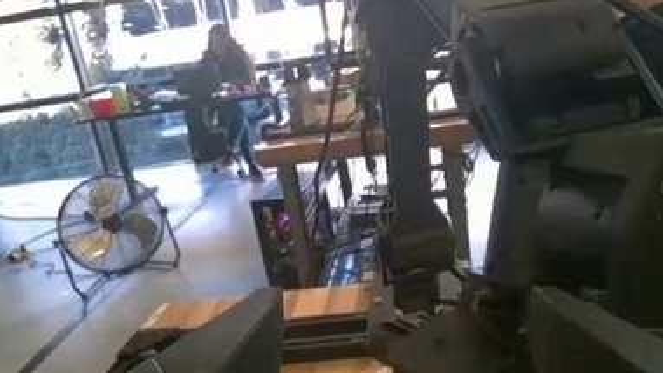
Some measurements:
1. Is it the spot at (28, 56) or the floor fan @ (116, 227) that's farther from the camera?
The spot at (28, 56) is more distant.
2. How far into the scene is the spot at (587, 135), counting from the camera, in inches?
That's 8.8 inches.
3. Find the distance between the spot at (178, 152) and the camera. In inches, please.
Approximately 184.3 inches.
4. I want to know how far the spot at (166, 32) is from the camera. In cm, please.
Approximately 450.6 centimeters.
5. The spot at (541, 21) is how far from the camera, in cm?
Roughly 24.6 centimeters from the viewpoint.
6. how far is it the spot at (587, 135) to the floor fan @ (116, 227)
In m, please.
Roughly 3.480 meters.
